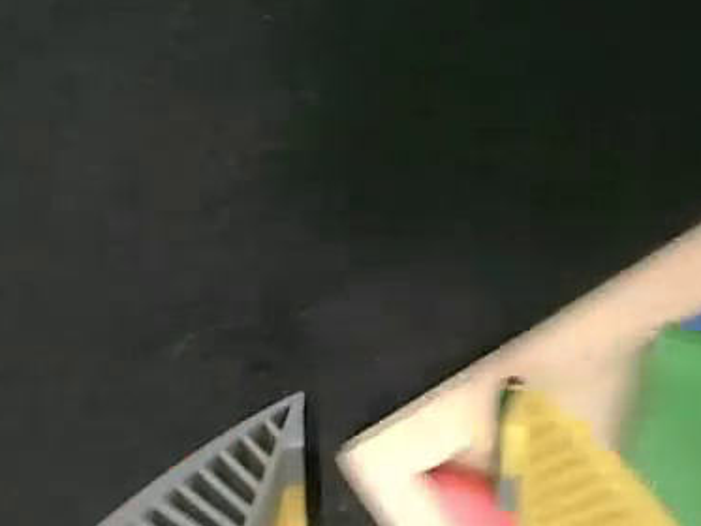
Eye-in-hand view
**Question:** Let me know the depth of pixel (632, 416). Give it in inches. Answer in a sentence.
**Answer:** The distance between the camera and pixel (632, 416) comes out to 5.7 in.

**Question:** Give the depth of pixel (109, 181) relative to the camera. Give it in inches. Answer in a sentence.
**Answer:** The scene depth at pixel (109, 181) is 6.1 in.

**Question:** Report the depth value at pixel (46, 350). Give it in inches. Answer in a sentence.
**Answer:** The z-distance from the camera to pixel (46, 350) is 6.4 in.

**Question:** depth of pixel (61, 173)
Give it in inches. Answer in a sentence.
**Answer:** In this image, the depth of pixel (61, 173) is roughly 6.2 in.

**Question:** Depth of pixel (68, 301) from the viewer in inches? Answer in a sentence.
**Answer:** Along the camera's viewing axis, pixel (68, 301) is 6.3 in out.

